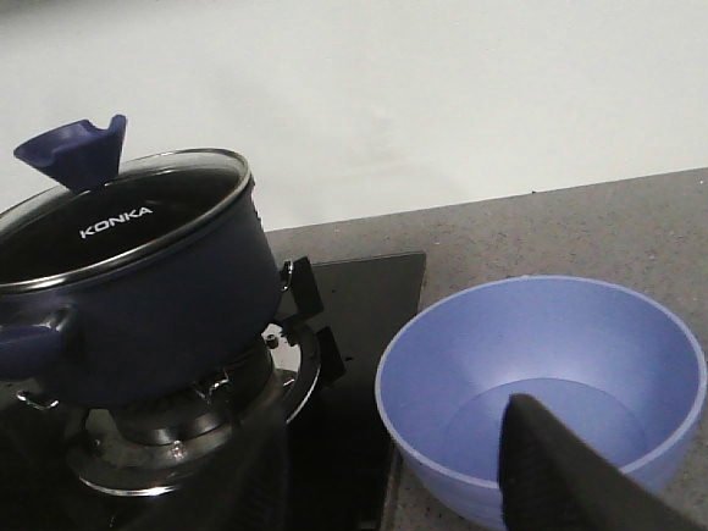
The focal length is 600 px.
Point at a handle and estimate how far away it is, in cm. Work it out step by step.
Pixel: (77, 153)
Endpoints: (66, 124), (87, 188)
Span in pixels = sqrt((87 - 66)^2 + (188 - 124)^2) = 67 px
Real span: about 3.9 cm
Depth = focal length * real span / span in pixels = 600 * 3.9 / 67 = 34.9 cm
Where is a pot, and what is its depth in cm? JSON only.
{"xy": [139, 275], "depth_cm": 29.9}
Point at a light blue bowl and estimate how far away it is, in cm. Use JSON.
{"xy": [584, 344], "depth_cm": 35.1}
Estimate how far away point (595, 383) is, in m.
0.344
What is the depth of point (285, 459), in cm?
11.2
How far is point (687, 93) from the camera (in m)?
0.563
